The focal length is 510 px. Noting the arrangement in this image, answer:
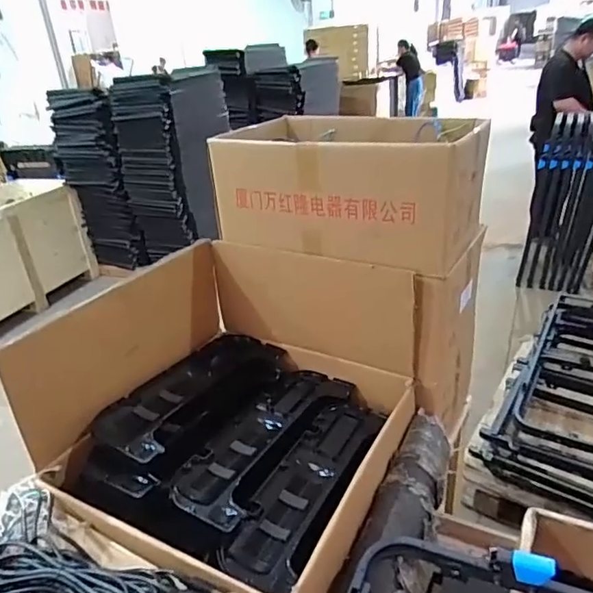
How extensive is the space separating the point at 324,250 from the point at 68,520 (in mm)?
694

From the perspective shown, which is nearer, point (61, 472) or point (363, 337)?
point (61, 472)

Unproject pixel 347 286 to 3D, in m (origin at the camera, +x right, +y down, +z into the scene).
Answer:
(0.112, -0.022, 1.119)

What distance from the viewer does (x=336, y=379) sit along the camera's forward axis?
1230 mm

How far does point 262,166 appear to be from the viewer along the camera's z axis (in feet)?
3.57

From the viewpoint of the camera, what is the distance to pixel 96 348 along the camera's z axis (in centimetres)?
99.3

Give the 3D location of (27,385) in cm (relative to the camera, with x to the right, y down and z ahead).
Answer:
(-46.6, 15.4, 88.3)

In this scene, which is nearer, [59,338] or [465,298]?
[59,338]

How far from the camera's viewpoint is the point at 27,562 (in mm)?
741

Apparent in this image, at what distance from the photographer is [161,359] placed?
114.9 centimetres

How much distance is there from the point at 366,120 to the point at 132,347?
798mm

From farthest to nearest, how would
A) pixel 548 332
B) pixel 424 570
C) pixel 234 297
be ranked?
pixel 548 332, pixel 234 297, pixel 424 570

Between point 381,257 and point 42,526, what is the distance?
77.1 cm

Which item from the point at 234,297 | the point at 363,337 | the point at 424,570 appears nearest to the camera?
the point at 424,570

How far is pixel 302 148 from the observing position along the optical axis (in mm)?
1027

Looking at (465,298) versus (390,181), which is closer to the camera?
(390,181)

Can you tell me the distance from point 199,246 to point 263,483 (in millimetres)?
556

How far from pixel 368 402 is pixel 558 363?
134.4 centimetres

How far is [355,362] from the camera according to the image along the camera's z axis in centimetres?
119.2

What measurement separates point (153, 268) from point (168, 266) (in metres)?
0.05

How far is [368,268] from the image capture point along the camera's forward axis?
3.475 ft

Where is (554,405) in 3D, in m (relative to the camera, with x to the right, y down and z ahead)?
(1.128, 0.477, 2.227)

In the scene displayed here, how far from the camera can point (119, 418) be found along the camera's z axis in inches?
39.01
